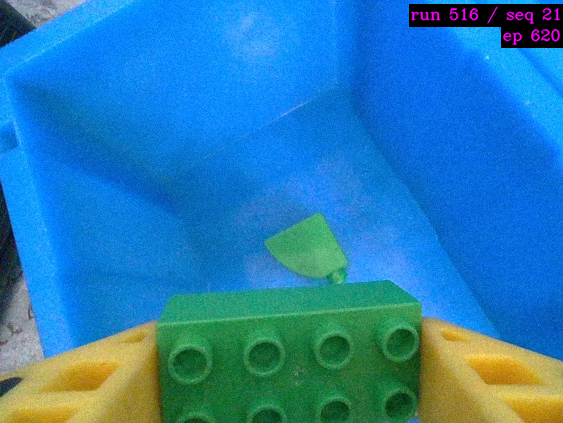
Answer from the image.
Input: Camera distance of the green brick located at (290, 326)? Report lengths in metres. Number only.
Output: 0.080
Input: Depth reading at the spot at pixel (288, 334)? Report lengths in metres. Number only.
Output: 0.080
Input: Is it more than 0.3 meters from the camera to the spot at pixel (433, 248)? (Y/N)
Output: N
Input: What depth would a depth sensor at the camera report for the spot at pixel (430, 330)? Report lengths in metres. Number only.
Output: 0.081
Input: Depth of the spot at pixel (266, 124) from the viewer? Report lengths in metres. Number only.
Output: 0.216
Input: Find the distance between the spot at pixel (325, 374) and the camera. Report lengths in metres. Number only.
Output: 0.082
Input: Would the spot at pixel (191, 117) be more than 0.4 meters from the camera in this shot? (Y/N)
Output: N
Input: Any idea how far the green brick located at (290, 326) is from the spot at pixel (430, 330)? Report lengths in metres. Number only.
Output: 0.033
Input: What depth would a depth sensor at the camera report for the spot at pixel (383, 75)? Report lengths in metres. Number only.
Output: 0.159
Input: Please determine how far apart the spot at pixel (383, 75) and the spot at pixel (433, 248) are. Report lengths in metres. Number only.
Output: 0.094
